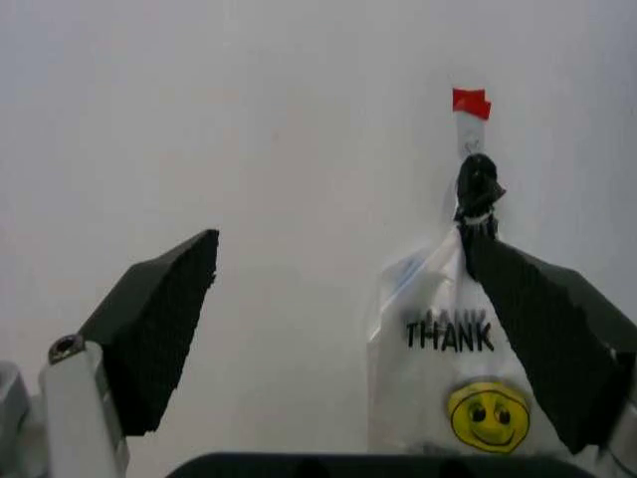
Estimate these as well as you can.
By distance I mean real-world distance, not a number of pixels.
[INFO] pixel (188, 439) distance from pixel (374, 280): 313 mm
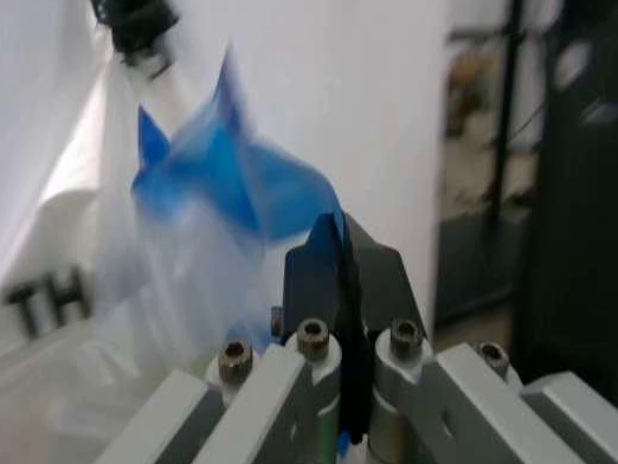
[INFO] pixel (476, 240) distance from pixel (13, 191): 1356 mm
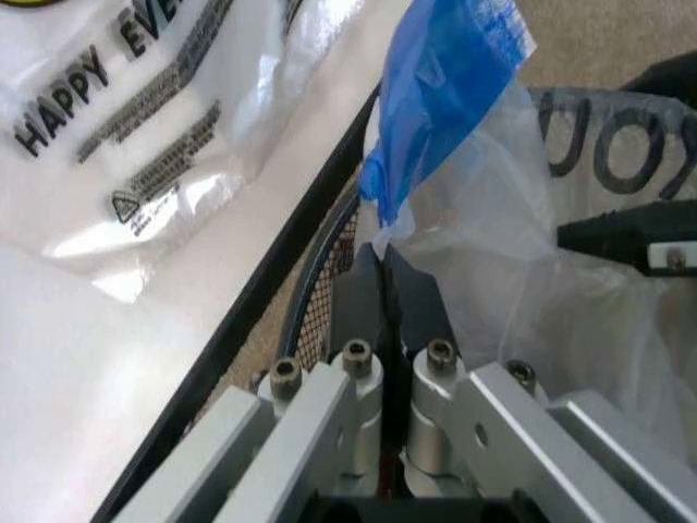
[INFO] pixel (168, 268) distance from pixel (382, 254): 295 mm
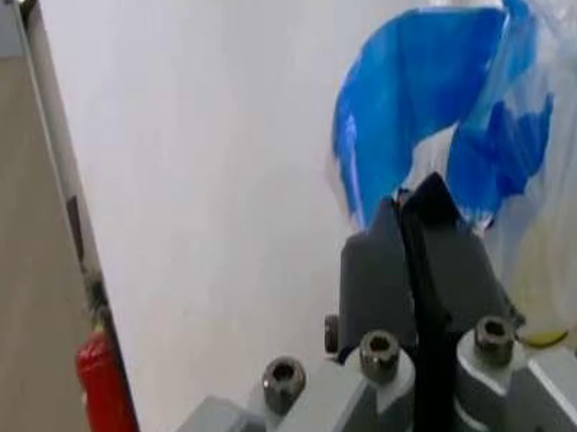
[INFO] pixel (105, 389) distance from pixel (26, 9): 1568 mm
